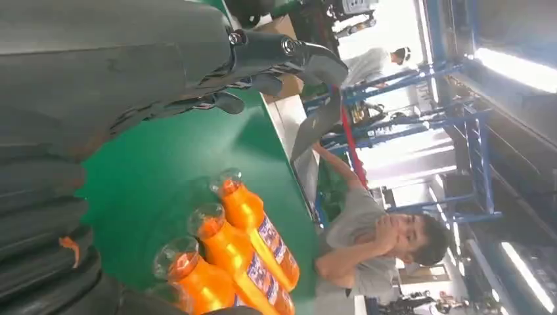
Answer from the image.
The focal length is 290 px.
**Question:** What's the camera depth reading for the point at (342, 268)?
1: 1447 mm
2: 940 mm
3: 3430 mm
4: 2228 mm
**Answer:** 2

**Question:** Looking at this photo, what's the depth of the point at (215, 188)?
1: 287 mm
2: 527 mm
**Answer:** 2

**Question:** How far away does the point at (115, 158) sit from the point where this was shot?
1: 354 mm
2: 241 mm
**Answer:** 1

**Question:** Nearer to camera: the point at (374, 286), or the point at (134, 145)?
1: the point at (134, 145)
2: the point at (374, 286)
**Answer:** 1

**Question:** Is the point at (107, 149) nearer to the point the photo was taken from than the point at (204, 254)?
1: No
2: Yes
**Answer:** 2

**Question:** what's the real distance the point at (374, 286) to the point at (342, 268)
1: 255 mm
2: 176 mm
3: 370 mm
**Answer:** 2

